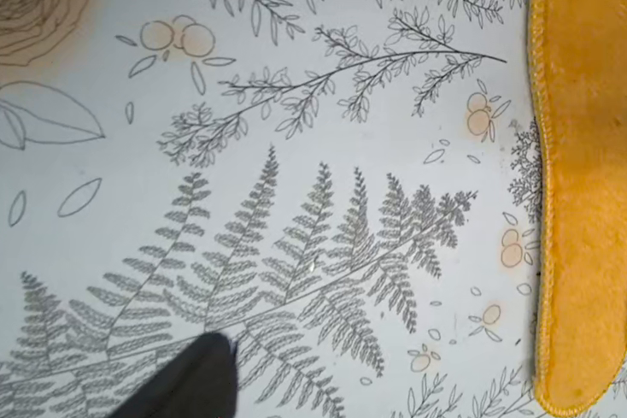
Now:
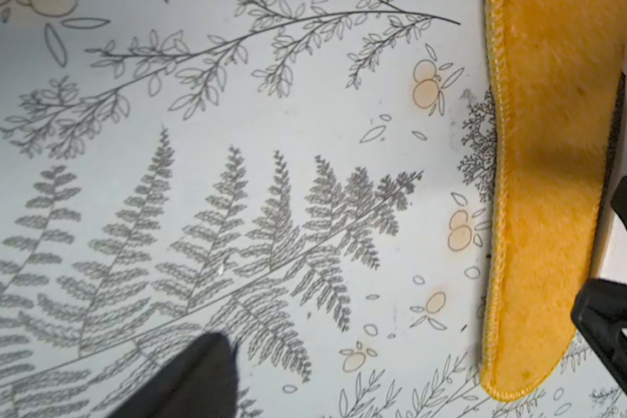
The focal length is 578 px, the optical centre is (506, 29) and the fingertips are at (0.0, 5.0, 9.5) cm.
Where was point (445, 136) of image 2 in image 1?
[496, 161]
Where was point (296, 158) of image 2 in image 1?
[372, 174]
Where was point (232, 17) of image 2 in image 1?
[324, 56]
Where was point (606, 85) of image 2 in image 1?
out of view
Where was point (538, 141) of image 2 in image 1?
[579, 167]
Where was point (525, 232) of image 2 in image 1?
[571, 252]
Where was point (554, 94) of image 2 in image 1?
[592, 124]
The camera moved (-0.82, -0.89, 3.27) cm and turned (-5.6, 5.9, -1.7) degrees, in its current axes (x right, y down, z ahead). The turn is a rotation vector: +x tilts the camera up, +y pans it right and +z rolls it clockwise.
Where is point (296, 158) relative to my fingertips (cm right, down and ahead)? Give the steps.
In image 1: (372, 174)
Lens distortion: small
Without the rotation = (372, 174) rotated by (5.6, -5.9, 1.7) degrees = (307, 114)
Shift in y = 114 - 158 = -44 px
Pixels from centre = 114 - 29 = 85 px
Depth = (focal length * move down - pixels from centre * move ahead) / shift = (578 * (-0.89) - 85 * 3.27) / (-44) = (-514.42 - 277.95) / (-44) = -792.37 / (-44) = 18.0 cm
Right of the camera: about -6.6 cm
Down from the camera: about 3.8 cm
From the fingertips = (right, down, depth) - fingertips = (-6.6, 3.8, 18.0) - (0.0, 5.0, 9.5) = (-6.6, -1.2, 8.5) cm
Is that point where the fingertips would close? no
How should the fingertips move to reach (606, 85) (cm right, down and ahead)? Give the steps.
In image 1: out of view, so can't triangulate
Estimated depth: about 24.7 cm
Right of the camera = (x - centre x) * depth / focal length = (606 - 506) * 24.7 / 578 = 4.3 cm
Down from the camera = (y - centre y) * depth / focal length = (85 - 29) * 24.7 / 578 = 2.4 cm
From the fingertips = (right, down, depth) - fingertips = (4.3, 2.4, 24.7) - (0.0, 5.0, 9.5) = (4.3, -2.6, 15.2) cm
Is that point where the fingertips would close? no
